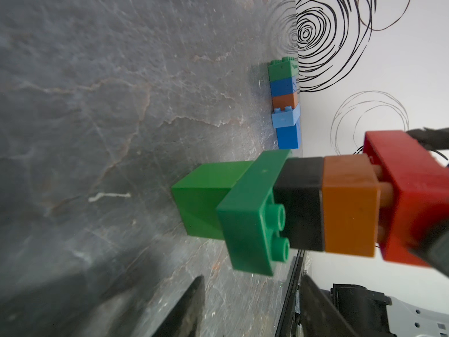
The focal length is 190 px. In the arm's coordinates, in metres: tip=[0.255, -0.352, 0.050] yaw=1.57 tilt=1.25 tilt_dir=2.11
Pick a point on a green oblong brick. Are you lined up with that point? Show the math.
Green oblong brick: at (246, 215)
Going straight down, the gripper lands at: (182, 269)
Offset right in the picture ≈ -0.025 m (measured parallel to the ground, though from here the point appears right of the landing spot)
Offset up in the picture ≈ 0.035 m
Picture right, in the arm's axes = (cos(yaw), sin(yaw)) = (cos(1.57), sin(1.57)) = (0.001, 1.000)
Picture up, in the arm's axes = (-sin(yaw), cos(yaw)) = (-1.000, 0.001)
Move = offset right · picture right + offset up · picture up = -0.025 · (0.001, 1.000) + 0.035 · (-1.000, 0.001) = (-0.035, -0.025) m
Target = tip + move = (0.255, -0.352) + (-0.035, -0.025) = (0.220, -0.377) m
Distance to move = √((-0.035)² + (-0.025)²) = 0.043 m
Lined up (within 0.02 m)? 0.043 ≥ 0.02, so no
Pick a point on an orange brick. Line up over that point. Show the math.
Orange brick: at (350, 209)
Going straight down, the gripper lands at: (182, 269)
Offset right in the picture ≈ -0.009 m (measured parallel to the ground, though from here the point appears right of the landing spot)
Offset up in the picture ≈ 0.037 m
Picture right, in the arm's axes = (cos(yaw), sin(yaw)) = (cos(1.57), sin(1.57)) = (0.001, 1.000)
Picture up, in the arm's axes = (-sin(yaw), cos(yaw)) = (-1.000, 0.001)
Move = offset right · picture right + offset up · picture up = -0.009 · (0.001, 1.000) + 0.037 · (-1.000, 0.001) = (-0.037, -0.009) m
Target = tip + move = (0.255, -0.352) + (-0.037, -0.009) = (0.218, -0.361) m
Distance to move = √((-0.037)² + (-0.009)²) = 0.038 m
Already lined up (within 0.02 m)? 0.038 ≥ 0.02, so no
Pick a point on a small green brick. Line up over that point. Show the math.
Small green brick: at (201, 202)
Going straight down, the gripper lands at: (182, 269)
Offset right in the picture ≈ -0.005 m (measured parallel to the ground, though from here the point appears right of the landing spot)
Offset up in the picture ≈ 0.037 m
Picture right, in the arm's axes = (cos(yaw), sin(yaw)) = (cos(1.57), sin(1.57)) = (0.001, 1.000)
Picture up, in the arm's axes = (-sin(yaw), cos(yaw)) = (-1.000, 0.001)
Move = offset right · picture right + offset up · picture up = -0.005 · (0.001, 1.000) + 0.037 · (-1.000, 0.001) = (-0.037, -0.005) m
Target = tip + move = (0.255, -0.352) + (-0.037, -0.005) = (0.218, -0.357) m
Distance to move = √((-0.037)² + (-0.005)²) = 0.037 m
Already lined up (within 0.02 m)? 0.037 ≥ 0.02, so no
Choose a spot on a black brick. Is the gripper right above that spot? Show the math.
Black brick: at (299, 202)
Going straight down, the gripper lands at: (182, 269)
Offset right in the picture ≈ -0.010 m (measured parallel to the ground, though from here the point appears right of the landing spot)
Offset up in the picture ≈ 0.039 m
Picture right, in the arm's axes = (cos(yaw), sin(yaw)) = (cos(1.57), sin(1.57)) = (0.001, 1.000)
Picture up, in the arm's axes = (-sin(yaw), cos(yaw)) = (-1.000, 0.001)
Move = offset right · picture right + offset up · picture up = -0.010 · (0.001, 1.000) + 0.039 · (-1.000, 0.001) = (-0.039, -0.010) m
Target = tip + move = (0.255, -0.352) + (-0.039, -0.010) = (0.216, -0.362) m
Distance to move = √((-0.039)² + (-0.010)²) = 0.040 m
Lined up (within 0.02 m)? 0.040 ≥ 0.02, so no
